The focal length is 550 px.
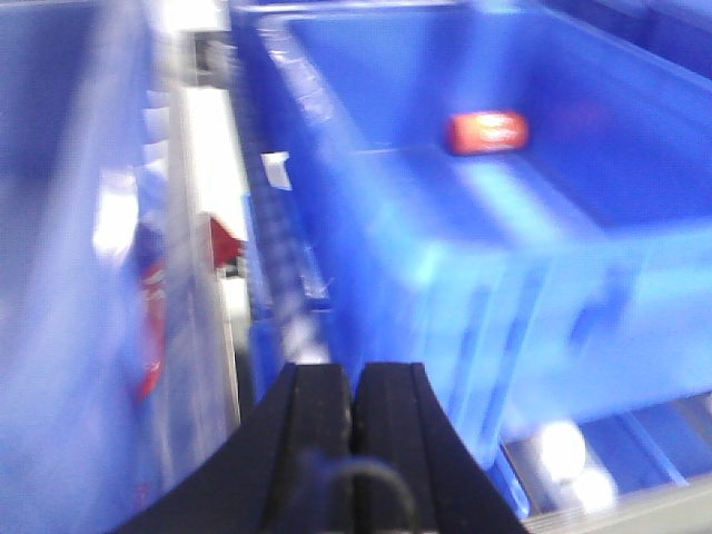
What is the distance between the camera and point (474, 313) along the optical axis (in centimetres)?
25.2

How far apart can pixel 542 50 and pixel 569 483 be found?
17.68 inches

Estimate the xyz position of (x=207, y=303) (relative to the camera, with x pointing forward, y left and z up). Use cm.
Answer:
(42.9, 10.4, -4.8)

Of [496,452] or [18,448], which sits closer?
[18,448]

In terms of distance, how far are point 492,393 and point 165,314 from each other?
245 millimetres

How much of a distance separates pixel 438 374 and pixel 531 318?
52mm

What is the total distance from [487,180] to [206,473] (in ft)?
1.893

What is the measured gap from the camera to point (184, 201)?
532mm

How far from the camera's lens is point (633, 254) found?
0.834 feet

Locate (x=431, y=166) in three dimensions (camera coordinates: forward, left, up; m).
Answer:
(0.640, -0.102, 0.087)

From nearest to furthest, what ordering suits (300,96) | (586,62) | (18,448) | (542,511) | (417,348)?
(18,448) < (417,348) < (542,511) < (300,96) < (586,62)

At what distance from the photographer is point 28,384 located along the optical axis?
152 mm

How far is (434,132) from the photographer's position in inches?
26.15

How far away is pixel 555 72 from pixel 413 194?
7.67 inches

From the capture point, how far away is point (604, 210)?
547 mm

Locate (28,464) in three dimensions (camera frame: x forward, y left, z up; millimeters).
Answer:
(183, 103, -73)

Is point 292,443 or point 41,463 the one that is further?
point 41,463

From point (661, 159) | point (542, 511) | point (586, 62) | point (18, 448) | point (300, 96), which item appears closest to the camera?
point (18, 448)

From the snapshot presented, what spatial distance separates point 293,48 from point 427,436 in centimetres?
51.7

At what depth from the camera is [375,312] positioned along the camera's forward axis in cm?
29.4

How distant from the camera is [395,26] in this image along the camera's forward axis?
0.583 m

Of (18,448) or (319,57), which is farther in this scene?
(319,57)

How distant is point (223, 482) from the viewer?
76 millimetres
